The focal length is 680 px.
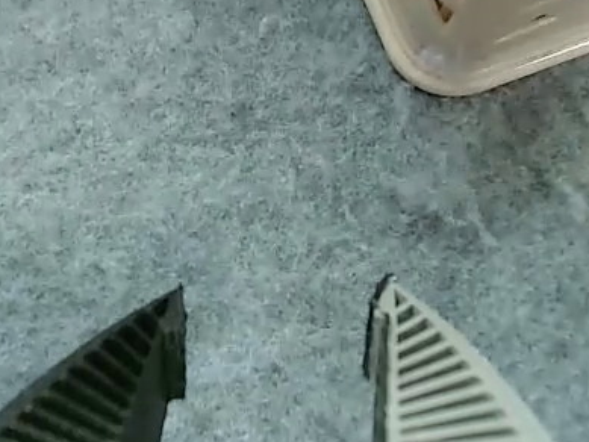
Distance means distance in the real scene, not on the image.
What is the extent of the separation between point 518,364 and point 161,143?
103 millimetres

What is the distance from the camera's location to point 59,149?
17.6cm

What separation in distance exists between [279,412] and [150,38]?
0.338 ft

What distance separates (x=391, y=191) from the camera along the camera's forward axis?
0.176m

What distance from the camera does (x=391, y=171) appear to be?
0.581 feet

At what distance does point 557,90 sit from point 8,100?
143mm

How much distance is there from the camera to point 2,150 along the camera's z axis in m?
0.176

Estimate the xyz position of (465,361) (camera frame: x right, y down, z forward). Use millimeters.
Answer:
(24, 19, 99)

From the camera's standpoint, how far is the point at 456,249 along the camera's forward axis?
0.174 metres

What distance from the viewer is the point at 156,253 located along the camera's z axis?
173mm

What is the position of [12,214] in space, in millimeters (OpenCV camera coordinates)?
(-74, -2, 173)

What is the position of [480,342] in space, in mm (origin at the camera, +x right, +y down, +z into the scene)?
(44, 29, 172)

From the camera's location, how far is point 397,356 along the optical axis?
10.1cm

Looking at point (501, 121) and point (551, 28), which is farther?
point (501, 121)

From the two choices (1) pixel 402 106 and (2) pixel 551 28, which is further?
(1) pixel 402 106

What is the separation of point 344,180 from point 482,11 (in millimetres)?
53

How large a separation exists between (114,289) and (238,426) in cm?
4.6

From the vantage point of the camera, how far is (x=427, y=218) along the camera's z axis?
6.90 inches

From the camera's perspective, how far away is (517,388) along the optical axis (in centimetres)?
17.0

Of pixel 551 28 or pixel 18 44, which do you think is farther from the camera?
pixel 18 44

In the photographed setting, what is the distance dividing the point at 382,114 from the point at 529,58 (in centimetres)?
3.7
